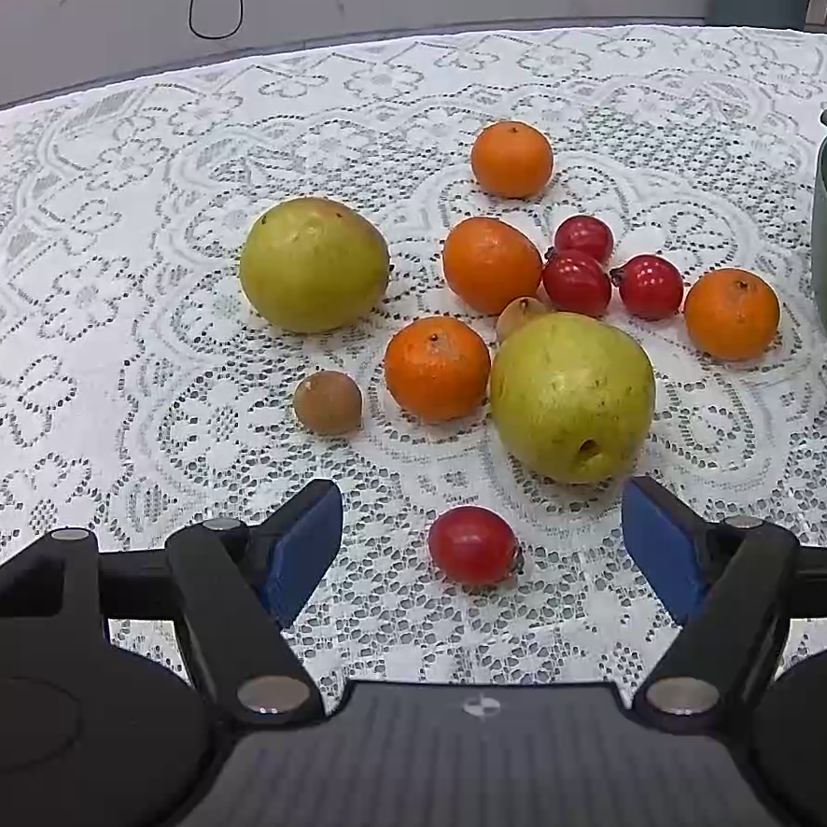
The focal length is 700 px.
[request] Could you tell me the width of the lone cherry tomato? Round it. Tell me briefly.
[reply] Something like 3 cm.
[request] From where this photo was taken, how far away is the lone cherry tomato? Round it. Answer in a sentence.
[reply] It's about 23 cm away.
